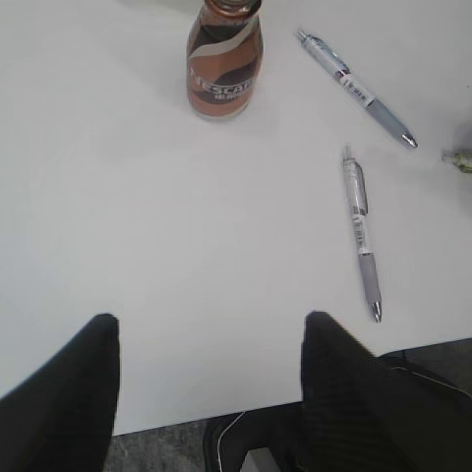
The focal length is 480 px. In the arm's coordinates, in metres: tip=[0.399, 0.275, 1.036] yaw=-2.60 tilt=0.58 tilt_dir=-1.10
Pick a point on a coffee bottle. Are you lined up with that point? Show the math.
Coffee bottle: at (225, 44)
Spot straight below the gripper: (191, 331)
Error right in the picture ≈ 0.017 m
Error up in the picture ≈ 0.188 m
Picture right, in the arm's axes = (cos(yaw), sin(yaw)) = (cos(-2.60), sin(-2.60)) = (-0.857, -0.516)
Picture up, in the arm's axes = (-sin(yaw), cos(yaw)) = (0.516, -0.857)
Move = error right × picture right + error up × picture up = 0.017 × (-0.857, -0.516) + 0.188 × (0.516, -0.857) = (0.082, -0.170) m
Target = tip + move = (0.399, 0.275) + (0.082, -0.170) = (0.481, 0.105) m
Length of the move = √(0.082² + (-0.170)²) = 0.189 m
Lined up (within 0.02 m)? 0.189 ≥ 0.02, so no
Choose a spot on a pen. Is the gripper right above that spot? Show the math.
Pen: at (313, 44)
Spot straight below the gripper: (191, 331)
Error right in the picture ≈ 0.106 m
Error up in the picture ≈ 0.255 m
Picture right, in the arm's axes = (cos(yaw), sin(yaw)) = (cos(-2.60), sin(-2.60)) = (-0.857, -0.516)
Picture up, in the arm's axes = (-sin(yaw), cos(yaw)) = (0.516, -0.857)
Move = error right × picture right + error up × picture up = 0.106 × (-0.857, -0.516) + 0.255 × (0.516, -0.857) = (0.041, -0.273) m
Target = tip + move = (0.399, 0.275) + (0.041, -0.273) = (0.440, 0.002) m
Length of the move = √(0.041² + (-0.273)²) = 0.276 m
Lined up (within 0.02 m)? 0.276 ≥ 0.02, so no
